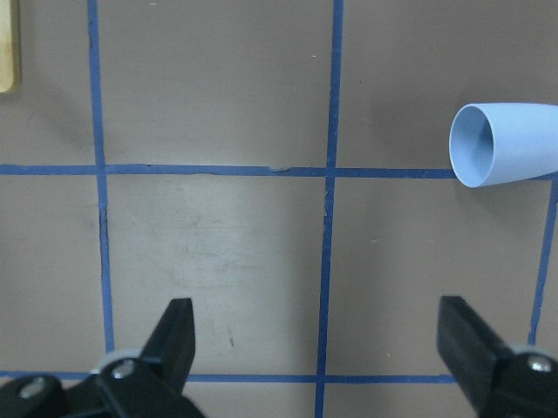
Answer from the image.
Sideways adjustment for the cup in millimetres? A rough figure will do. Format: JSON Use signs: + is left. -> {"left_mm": -167}
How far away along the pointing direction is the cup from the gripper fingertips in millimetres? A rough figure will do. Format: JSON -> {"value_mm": 205}
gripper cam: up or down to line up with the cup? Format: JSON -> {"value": "up"}
